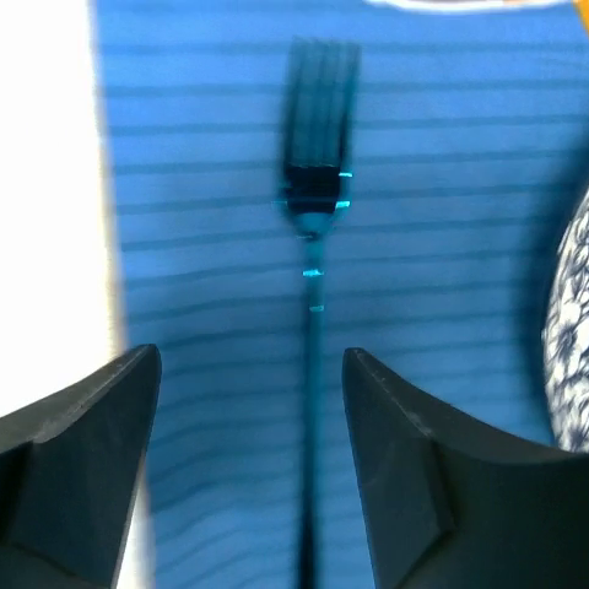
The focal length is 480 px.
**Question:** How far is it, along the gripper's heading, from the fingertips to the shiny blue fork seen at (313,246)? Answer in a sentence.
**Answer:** Moving straight along its axis, the tool tip reaches the level of the shiny blue fork seen at (313,246) after 0.038 m.

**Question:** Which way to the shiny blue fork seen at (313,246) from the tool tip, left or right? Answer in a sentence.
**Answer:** The side of the gripper that the shiny blue fork seen at (313,246) is on is the right.

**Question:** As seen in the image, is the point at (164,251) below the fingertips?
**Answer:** No.

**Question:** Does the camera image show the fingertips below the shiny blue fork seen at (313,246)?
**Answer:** Yes.

